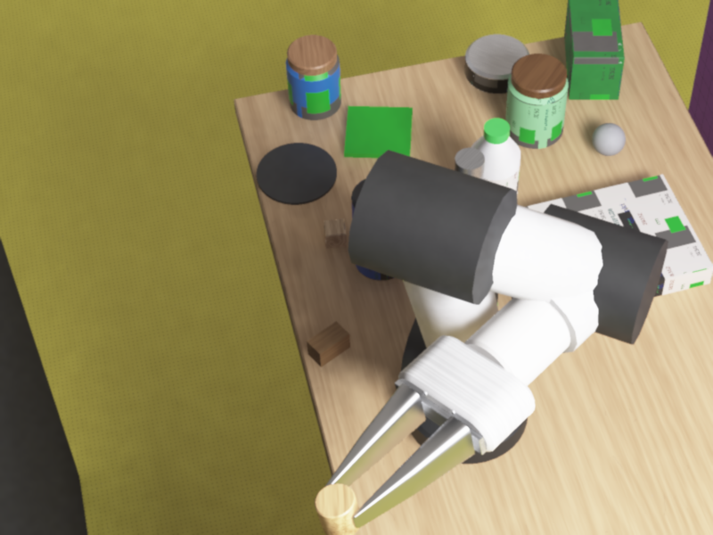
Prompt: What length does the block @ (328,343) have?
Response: approx. 5 cm

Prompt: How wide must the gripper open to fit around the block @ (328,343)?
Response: approx. 3 cm

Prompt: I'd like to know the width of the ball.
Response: approx. 4 cm

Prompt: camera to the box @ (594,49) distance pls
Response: approx. 196 cm

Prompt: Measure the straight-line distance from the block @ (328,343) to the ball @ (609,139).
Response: approx. 46 cm

